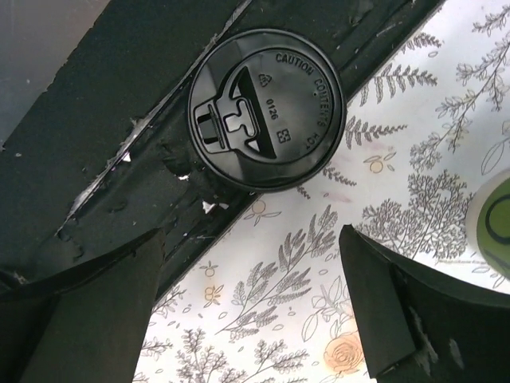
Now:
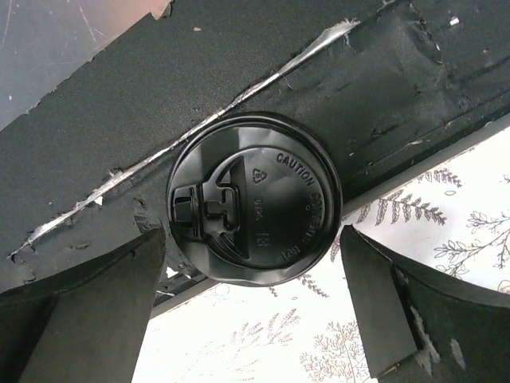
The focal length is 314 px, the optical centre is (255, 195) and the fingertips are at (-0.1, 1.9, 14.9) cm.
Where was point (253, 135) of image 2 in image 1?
[250, 42]
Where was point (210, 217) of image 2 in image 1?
[232, 128]
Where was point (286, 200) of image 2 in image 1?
[294, 93]
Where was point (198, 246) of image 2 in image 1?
[229, 156]
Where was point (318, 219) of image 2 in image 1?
[326, 102]
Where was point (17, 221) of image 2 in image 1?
[57, 196]
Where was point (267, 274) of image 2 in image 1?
[297, 165]
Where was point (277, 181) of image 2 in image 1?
[282, 79]
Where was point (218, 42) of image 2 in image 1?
out of view
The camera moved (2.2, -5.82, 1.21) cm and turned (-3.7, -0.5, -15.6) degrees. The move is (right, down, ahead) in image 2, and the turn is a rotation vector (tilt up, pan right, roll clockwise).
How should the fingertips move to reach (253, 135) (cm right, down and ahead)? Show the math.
In image 1: (250, 42)
Lens distortion: small
Without the rotation = (250, 42) rotated by (3.7, 0.5, 15.6) degrees = (298, 21)
Shift in y = 21 − 135 = -114 px
Pixels from centre = 21 − 195 = -174 px
Depth = (focal length × move down − pixels from centre × move ahead) / shift = (314 × (-5.82) − (-174) × 1.21) / (-114) = (-1827.48 − (-210.54)) / (-114) = -1616.94 / (-114) = 14.2 cm
Right of the camera = (x − centre x) × depth / focal length = (253 − 255) × 14.2 / 314 = -0.1 cm
Down from the camera = (y − centre y) × depth / focal length = (135 − 195) × 14.2 / 314 = -2.7 cm
Offset = (right, down, depth) − fingertips = (-0.1, -2.7, 14.2) − (-0.1, 1.9, 14.9) = (0.0, -4.6, -0.7) cm
Would closing now pinch that exact spot? no
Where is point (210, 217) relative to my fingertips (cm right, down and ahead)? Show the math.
In image 1: (232, 128)
Lens distortion: small
Without the rotation = (232, 128) rotated by (3.7, 0.5, 15.6) degrees = (256, 103)
Shift in y = 103 − 217 = -114 px
Pixels from centre = 103 − 195 = -92 px
Depth = (focal length × move down − pixels from centre × move ahead) / shift = (314 × (-5.82) − (-92) × 1.21) / (-114) = (-1827.48 − (-111.32)) / (-114) = -1716.16 / (-114) = 15.1 cm
Right of the camera = (x − centre x) × depth / focal length = (210 − 255) × 15.1 / 314 = -2.2 cm
Down from the camera = (y − centre y) × depth / focal length = (217 − 195) × 15.1 / 314 = 1.1 cm
Offset = (right, down, depth) − fingertips = (-2.2, 1.1, 15.1) − (-0.1, 1.9, 14.9) = (-2.1, -0.8, 0.2) cm
Would closing now pinch that exact spot? maybe
